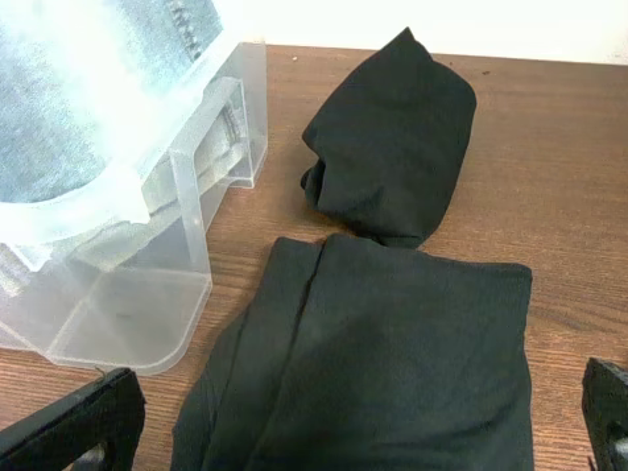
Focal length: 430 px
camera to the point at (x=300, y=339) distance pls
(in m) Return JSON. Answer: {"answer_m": 0.234}
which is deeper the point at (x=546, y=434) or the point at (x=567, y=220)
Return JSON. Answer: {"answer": "point at (x=567, y=220)"}
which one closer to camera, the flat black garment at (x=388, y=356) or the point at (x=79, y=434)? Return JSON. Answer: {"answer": "point at (x=79, y=434)"}
